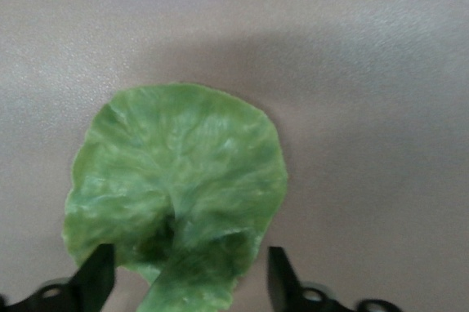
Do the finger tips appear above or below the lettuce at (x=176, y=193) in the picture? The finger tips appear below the lettuce at (x=176, y=193) in the picture.
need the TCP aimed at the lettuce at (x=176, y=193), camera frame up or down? Head up to aim at the lettuce at (x=176, y=193).
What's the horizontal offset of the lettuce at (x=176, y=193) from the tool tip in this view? Probably 0.6 centimeters to the left.
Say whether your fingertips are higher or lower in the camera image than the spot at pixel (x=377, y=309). In the camera image, the fingertips appear higher than the spot at pixel (x=377, y=309).
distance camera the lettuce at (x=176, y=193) Somewhere near 15.2 centimeters.
